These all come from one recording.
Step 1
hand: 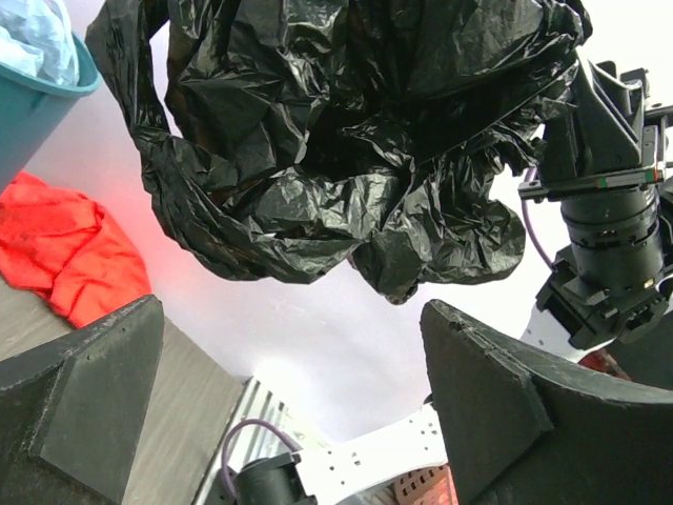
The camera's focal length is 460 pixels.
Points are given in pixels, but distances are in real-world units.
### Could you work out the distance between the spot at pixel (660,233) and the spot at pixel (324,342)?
21.0 inches.

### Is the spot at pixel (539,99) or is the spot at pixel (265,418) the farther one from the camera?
The spot at pixel (265,418).

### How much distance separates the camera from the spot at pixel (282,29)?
5.2 inches.

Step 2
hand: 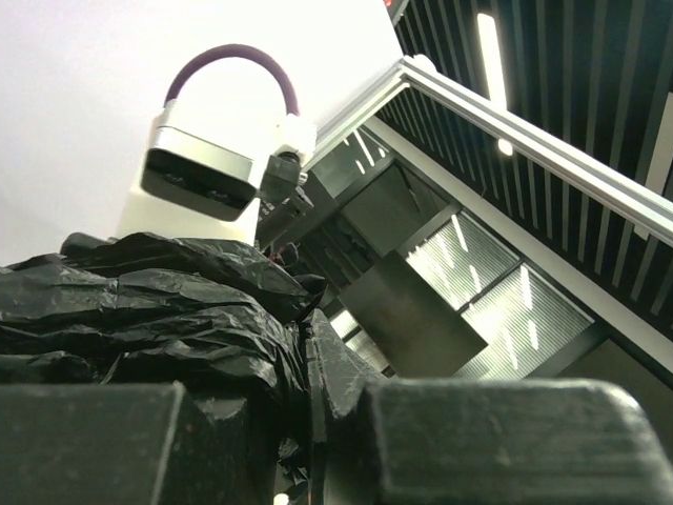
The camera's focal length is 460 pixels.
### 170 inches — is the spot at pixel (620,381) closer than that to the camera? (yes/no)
Yes.

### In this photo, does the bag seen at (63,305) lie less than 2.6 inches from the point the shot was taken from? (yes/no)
No.

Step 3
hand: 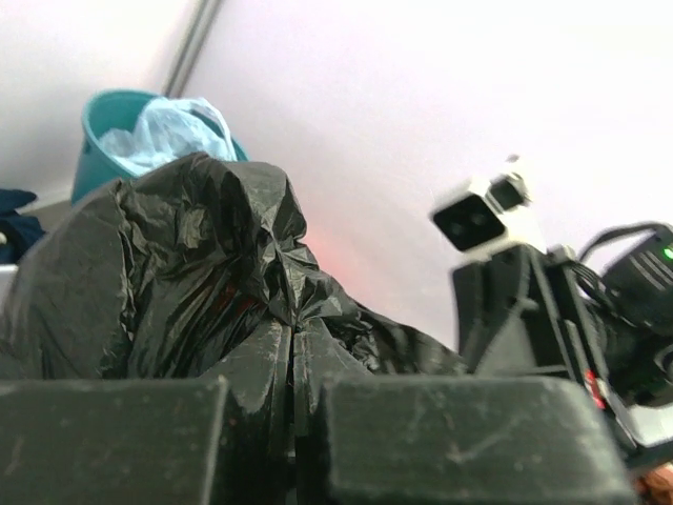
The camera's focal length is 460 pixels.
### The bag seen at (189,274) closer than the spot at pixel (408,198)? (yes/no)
Yes.

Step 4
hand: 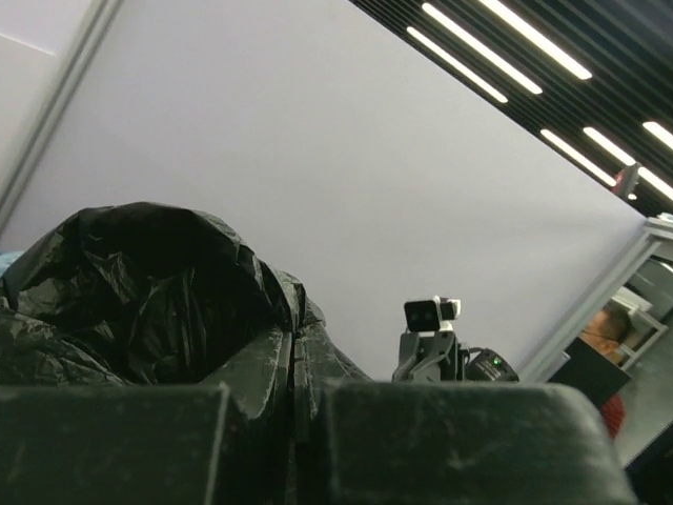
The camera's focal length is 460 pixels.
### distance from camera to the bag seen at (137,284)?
5.5 inches.

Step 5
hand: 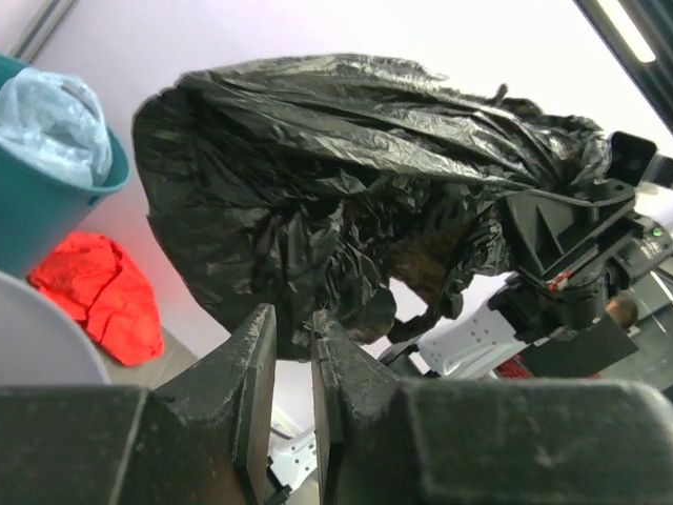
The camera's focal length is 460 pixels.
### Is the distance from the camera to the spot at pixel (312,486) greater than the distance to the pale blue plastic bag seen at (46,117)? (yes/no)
Yes.

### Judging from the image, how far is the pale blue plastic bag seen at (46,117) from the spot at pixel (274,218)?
20.8 inches.

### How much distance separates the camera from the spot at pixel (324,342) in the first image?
31.0 inches.

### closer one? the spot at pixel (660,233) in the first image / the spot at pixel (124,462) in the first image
The spot at pixel (124,462) in the first image.

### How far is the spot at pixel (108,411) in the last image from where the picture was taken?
1.2 inches.

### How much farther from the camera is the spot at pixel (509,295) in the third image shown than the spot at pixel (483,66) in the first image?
3.3 inches.

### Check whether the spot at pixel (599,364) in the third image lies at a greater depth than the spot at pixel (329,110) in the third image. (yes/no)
No.

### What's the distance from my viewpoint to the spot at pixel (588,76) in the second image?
80.4 inches.

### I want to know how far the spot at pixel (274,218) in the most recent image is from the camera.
8.5 inches.

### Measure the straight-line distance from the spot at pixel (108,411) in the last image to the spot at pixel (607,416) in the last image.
1.4 inches.

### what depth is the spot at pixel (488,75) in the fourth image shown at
150.9 inches.

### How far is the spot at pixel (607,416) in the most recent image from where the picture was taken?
1.4 inches.

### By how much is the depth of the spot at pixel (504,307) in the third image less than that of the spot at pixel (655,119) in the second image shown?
63.2 inches.

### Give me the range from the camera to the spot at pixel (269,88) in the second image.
7.9 inches.

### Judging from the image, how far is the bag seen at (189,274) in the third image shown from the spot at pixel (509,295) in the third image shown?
8.0 inches.

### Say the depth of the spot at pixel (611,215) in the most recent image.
14.1 inches.

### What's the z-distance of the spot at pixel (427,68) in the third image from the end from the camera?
28.1 inches.

